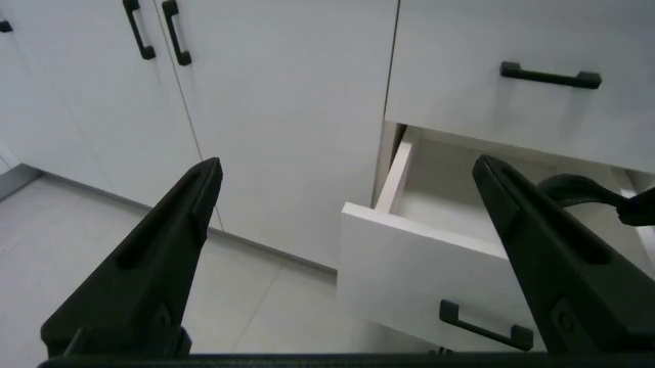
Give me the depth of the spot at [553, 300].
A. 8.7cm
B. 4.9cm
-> A. 8.7cm
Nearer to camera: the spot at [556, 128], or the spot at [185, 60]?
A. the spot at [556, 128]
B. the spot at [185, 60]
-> A. the spot at [556, 128]
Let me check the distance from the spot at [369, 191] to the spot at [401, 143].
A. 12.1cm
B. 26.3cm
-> A. 12.1cm
